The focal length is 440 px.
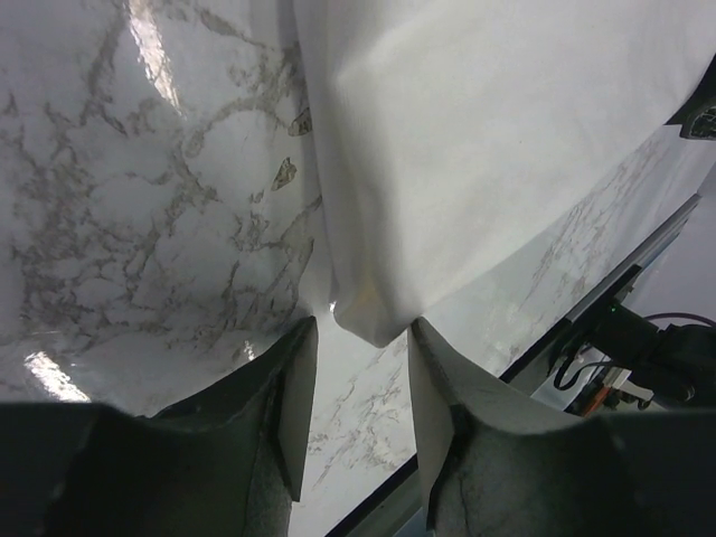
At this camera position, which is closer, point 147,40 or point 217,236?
point 147,40

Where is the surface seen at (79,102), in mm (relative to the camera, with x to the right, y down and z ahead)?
(-48, -28, 73)

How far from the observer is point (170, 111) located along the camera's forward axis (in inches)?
3.30

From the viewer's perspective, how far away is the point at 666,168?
1.323 feet

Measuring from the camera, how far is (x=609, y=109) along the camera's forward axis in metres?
0.175

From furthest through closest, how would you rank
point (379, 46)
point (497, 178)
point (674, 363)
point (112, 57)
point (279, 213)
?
point (674, 363) > point (497, 178) > point (279, 213) > point (379, 46) > point (112, 57)

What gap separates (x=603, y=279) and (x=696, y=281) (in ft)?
1.220

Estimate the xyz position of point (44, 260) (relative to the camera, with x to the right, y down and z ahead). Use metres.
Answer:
(-0.061, -0.002, 0.083)

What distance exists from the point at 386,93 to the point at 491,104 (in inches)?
1.68

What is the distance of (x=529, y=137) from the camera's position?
0.146 m

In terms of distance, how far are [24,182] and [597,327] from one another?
573 mm

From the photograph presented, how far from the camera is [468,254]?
14.7 centimetres

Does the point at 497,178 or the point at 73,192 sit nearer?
the point at 73,192

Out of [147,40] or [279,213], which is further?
[279,213]

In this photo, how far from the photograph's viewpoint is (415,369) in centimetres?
12.9

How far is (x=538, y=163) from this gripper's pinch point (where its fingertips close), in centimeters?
8.5

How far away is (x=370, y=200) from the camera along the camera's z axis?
113mm

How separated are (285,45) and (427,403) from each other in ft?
0.279

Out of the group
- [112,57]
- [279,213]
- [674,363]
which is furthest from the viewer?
[674,363]

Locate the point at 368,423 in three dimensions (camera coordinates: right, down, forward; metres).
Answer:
(0.002, 0.085, 0.243)

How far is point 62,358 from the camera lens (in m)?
0.096

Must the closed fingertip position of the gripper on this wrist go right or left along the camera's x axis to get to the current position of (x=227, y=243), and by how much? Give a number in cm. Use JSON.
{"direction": "left", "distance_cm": 3.3}

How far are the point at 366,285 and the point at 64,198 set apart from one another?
0.259 feet

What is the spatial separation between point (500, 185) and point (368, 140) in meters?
0.059

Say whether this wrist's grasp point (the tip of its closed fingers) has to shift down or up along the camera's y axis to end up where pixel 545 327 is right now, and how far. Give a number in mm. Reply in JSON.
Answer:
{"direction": "down", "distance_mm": 36}

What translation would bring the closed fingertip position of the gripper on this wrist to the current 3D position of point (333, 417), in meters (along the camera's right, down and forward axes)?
(-0.013, 0.051, 0.059)

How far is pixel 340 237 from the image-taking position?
0.126 metres
